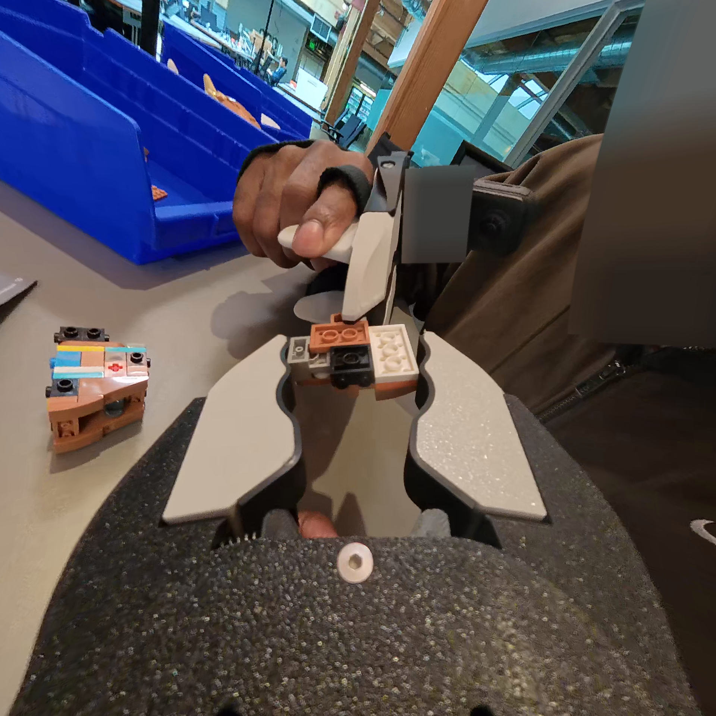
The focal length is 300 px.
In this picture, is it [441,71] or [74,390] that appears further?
[441,71]

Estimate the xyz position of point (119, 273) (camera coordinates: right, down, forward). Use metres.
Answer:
(-0.179, -0.063, 0.226)

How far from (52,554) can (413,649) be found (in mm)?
144

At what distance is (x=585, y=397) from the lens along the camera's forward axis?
21.1 cm

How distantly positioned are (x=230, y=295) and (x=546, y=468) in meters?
0.271

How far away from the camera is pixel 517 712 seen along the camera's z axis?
3.6 centimetres

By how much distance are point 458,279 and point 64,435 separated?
0.357 meters

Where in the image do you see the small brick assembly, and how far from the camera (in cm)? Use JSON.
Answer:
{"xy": [352, 356], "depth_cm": 11.3}

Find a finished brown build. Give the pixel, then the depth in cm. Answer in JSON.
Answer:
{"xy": [96, 387], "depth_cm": 12.8}

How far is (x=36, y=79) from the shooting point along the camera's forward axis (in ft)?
0.589

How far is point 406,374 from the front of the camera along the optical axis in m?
0.107

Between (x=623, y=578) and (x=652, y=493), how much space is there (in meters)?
0.176

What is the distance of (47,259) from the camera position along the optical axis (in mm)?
204

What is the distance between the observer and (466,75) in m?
4.173

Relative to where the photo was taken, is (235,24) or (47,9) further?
(235,24)

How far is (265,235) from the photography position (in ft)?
0.596

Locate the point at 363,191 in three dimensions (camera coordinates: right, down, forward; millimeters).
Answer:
(3, -83, 150)

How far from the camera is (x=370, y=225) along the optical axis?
0.449 feet

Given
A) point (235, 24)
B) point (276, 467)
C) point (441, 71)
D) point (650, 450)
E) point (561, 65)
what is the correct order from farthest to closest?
point (235, 24)
point (561, 65)
point (441, 71)
point (650, 450)
point (276, 467)
